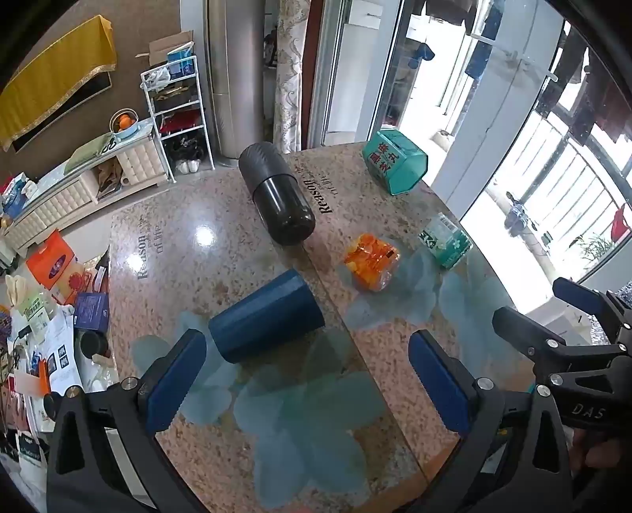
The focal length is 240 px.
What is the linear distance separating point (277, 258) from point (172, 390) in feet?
0.932

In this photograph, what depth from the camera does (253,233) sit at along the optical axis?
37.0cm

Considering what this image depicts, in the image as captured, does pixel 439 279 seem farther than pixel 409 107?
No

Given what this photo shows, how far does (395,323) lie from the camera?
1.034 ft

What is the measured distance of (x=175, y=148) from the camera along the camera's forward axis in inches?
53.27

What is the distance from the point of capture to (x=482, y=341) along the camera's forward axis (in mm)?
306

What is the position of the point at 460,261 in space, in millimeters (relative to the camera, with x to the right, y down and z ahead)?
(272, -1, 382)

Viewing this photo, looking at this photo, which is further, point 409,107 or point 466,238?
point 409,107

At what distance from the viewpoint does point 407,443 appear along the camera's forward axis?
230 mm

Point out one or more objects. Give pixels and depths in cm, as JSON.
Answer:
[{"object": "green bottle", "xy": [446, 245], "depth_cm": 33.3}, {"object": "cup", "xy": [266, 316], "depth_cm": 24.0}, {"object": "orange jar", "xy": [371, 263], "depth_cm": 29.3}, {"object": "black flask", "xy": [276, 193], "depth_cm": 32.9}, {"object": "teal box", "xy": [394, 168], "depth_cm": 38.4}, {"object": "counter", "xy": [221, 253], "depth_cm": 34.8}]

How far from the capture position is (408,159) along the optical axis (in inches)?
14.76

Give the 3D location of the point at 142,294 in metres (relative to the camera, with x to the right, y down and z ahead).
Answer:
(-0.254, 0.048, 0.299)

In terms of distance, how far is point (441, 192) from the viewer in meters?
0.792

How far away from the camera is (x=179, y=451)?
0.198 m

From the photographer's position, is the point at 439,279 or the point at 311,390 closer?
the point at 311,390

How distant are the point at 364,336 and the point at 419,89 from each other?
196.3 centimetres

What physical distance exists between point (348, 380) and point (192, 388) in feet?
0.640

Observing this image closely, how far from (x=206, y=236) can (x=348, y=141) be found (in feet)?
5.334
